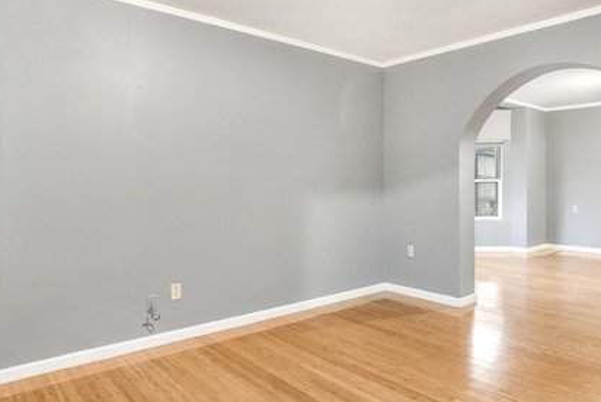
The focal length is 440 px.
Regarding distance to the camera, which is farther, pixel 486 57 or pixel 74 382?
pixel 486 57

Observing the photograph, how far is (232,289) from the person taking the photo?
152 inches

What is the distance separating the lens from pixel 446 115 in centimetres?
422

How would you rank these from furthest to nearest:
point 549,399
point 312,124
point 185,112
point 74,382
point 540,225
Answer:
point 540,225 > point 312,124 > point 185,112 > point 74,382 > point 549,399

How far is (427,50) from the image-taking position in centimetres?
431

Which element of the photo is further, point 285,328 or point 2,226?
point 285,328

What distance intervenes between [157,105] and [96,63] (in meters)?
0.47

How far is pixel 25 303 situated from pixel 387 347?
7.90 ft

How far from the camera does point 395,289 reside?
4.82m

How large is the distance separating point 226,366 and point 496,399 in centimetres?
173

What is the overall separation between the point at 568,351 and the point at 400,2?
283cm

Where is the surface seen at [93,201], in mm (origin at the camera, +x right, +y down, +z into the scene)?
(-1386, 0, 3240)

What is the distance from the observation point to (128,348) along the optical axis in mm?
3374

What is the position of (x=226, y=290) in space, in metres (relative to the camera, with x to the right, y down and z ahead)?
(-0.59, 0.74, 3.82)

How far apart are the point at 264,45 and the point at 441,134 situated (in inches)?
74.5

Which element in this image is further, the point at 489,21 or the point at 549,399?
the point at 489,21

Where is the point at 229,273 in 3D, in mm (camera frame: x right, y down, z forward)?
(-572, 597, 3826)

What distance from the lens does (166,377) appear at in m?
2.94

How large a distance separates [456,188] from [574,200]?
14.7ft

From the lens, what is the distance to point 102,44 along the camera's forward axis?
324 cm

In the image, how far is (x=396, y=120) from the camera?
15.5ft

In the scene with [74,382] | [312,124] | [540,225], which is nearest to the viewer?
[74,382]

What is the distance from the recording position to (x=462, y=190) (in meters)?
4.18
